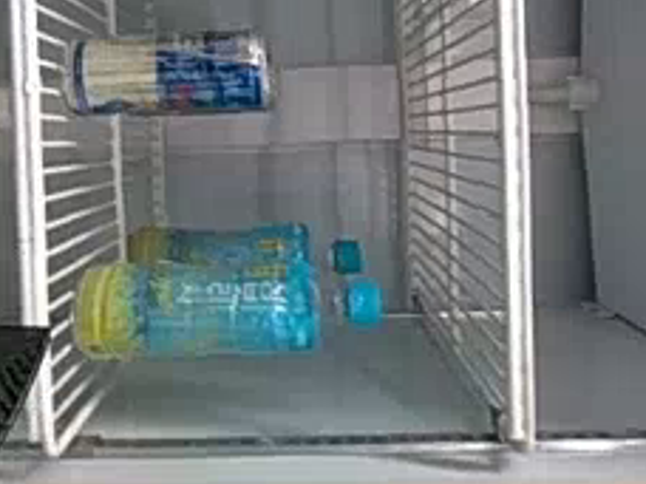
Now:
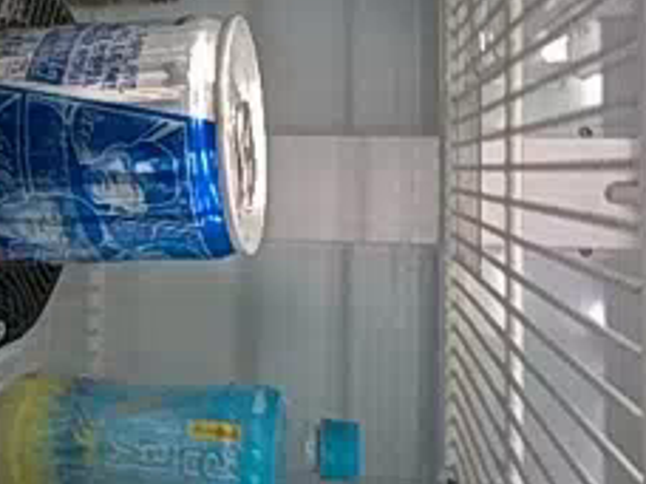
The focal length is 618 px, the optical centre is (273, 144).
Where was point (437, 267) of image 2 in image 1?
[400, 155]
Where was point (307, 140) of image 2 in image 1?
[306, 71]
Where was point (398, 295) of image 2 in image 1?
[372, 178]
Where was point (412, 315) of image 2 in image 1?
[382, 191]
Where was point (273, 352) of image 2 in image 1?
hidden
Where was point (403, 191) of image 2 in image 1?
[374, 103]
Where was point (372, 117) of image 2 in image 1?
[349, 53]
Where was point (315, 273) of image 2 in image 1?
[313, 166]
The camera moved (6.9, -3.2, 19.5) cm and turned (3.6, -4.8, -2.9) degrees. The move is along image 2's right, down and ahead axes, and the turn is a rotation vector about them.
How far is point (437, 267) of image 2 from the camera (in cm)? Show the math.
Same point in image 1: (400, 155)
Lens distortion: small
Corrected for the turn = (400, 155) rotated by (-3.6, 4.8, 2.9) degrees = (454, 203)
Parallax in y = 203 - 267 = -64 px
Pixels from centre = 203 - 144 = 59 px
Depth = (focal length · move down - pixels from centre · move ahead) / parallax = (618 · (-3.2) - 59 · 19.5) / (-64) = (-1977.6 - 1150.5) / (-64) = -3128.1 / (-64) = 48.9 cm
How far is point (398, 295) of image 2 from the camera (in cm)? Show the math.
Same point in image 1: (372, 178)
Lens distortion: small
Corrected for the turn = (372, 178) rotated by (-3.6, 4.8, 2.9) degrees = (424, 224)
Parallax in y = 224 - 295 = -71 px
Pixels from centre = 224 - 144 = 80 px
Depth = (focal length · move down - pixels from centre · move ahead) / parallax = (618 · (-3.2) - 80 · 19.5) / (-71) = (-1977.6 - 1560) / (-71) = -3537.6 / (-71) = 49.8 cm
